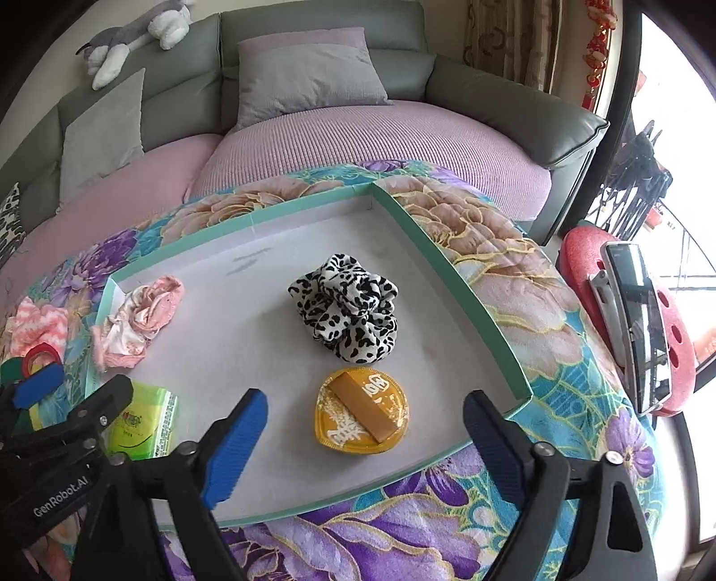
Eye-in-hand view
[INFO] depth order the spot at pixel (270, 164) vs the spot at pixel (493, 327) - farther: The spot at pixel (270, 164)
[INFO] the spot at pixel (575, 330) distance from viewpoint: 169 millimetres
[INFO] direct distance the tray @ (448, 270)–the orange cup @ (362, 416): 114 millimetres
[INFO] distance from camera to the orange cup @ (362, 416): 136 millimetres
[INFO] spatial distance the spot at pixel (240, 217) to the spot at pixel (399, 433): 216 millimetres
